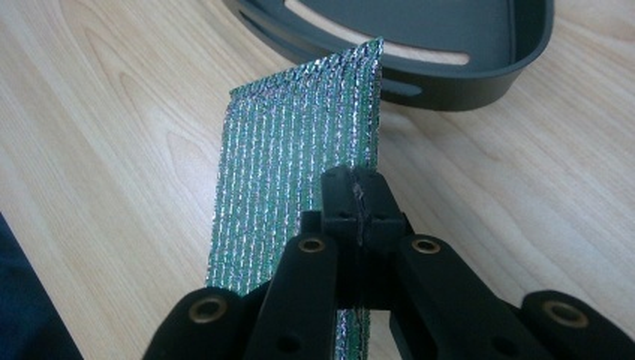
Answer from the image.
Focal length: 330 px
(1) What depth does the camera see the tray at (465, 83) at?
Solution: Looks like 14.5 centimetres.
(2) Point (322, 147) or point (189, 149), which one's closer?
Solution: Point (322, 147) is closer.
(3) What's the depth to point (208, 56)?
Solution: Estimated at 21.2 centimetres.
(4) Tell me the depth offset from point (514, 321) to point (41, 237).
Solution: The gap is 16.4 centimetres.
